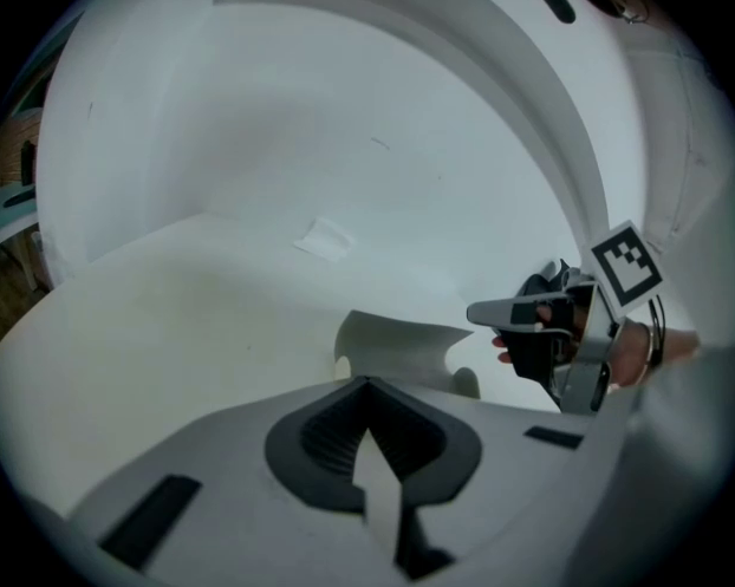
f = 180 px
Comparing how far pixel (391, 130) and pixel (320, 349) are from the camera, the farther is pixel (391, 130).
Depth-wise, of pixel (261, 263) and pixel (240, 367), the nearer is pixel (240, 367).
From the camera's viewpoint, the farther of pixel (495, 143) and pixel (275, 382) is pixel (495, 143).
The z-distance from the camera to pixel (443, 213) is 442 millimetres.
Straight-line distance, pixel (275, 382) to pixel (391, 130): 493 millimetres.
